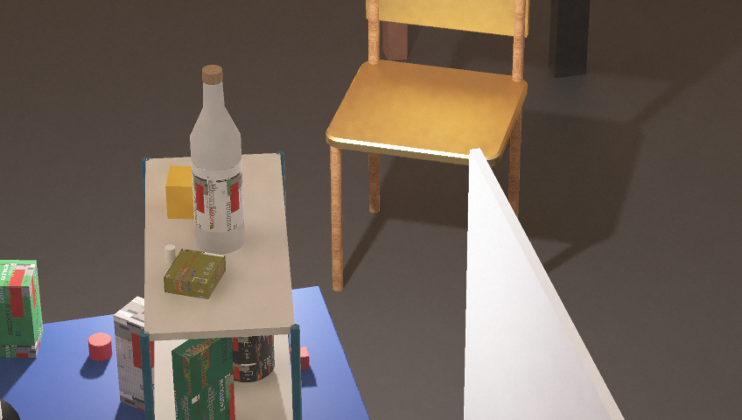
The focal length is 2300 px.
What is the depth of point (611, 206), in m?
6.243
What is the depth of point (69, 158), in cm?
645.9
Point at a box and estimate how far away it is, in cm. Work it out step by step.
Position in the image: (194, 274)
Edge pixels: (168, 269), (220, 278)
Size in the image = sqrt((220 - 168)^2 + (278 - 269)^2) = 53 px
Real size: about 7.8 cm
Distance from the camera = focal length * real size / size in the image = 2300 * 7.8 / 53 = 338.5 cm
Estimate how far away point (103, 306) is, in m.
5.856
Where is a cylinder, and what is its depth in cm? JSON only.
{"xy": [100, 346], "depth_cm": 419.2}
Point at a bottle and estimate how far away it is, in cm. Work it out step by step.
Position in the image: (216, 171)
Edge pixels: (191, 160), (240, 158)
Size in the image = sqrt((240 - 191)^2 + (160 - 158)^2) = 49 px
Real size: about 7.4 cm
Distance from the camera = focal length * real size / size in the image = 2300 * 7.4 / 49 = 347.3 cm
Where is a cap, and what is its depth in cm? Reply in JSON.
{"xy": [170, 254], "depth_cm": 347.9}
